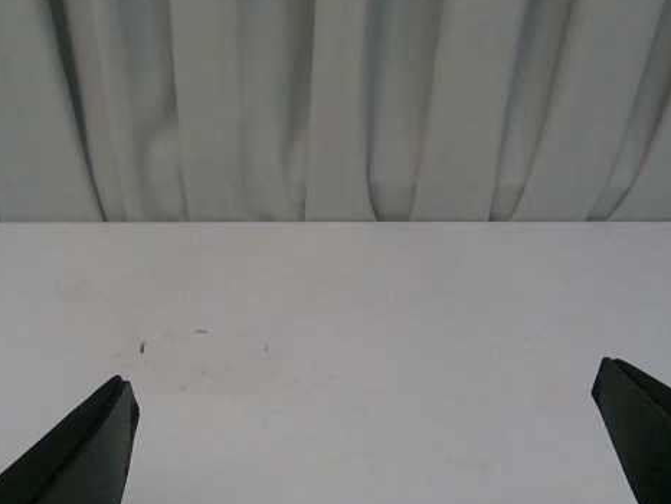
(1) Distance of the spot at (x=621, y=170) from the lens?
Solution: 65.5 cm
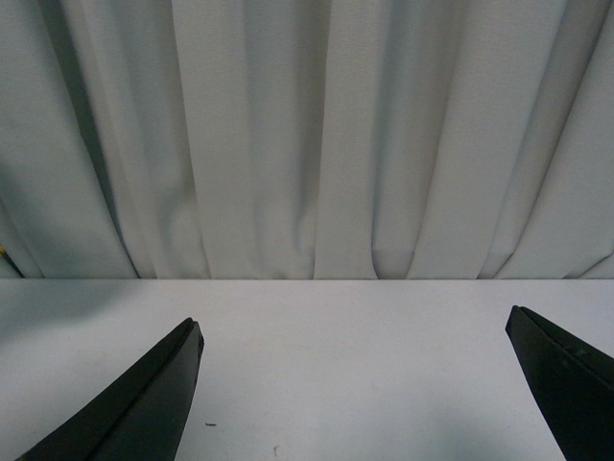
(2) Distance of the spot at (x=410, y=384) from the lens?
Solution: 39.4 cm
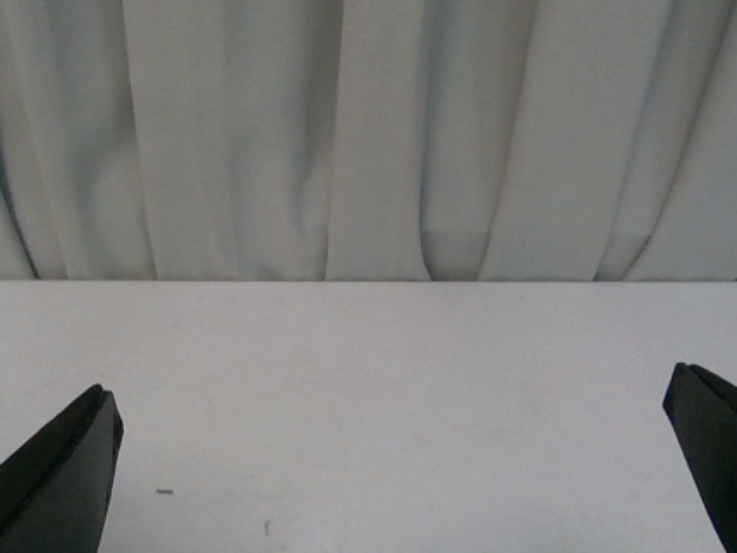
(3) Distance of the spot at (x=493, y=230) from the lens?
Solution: 50.5 cm
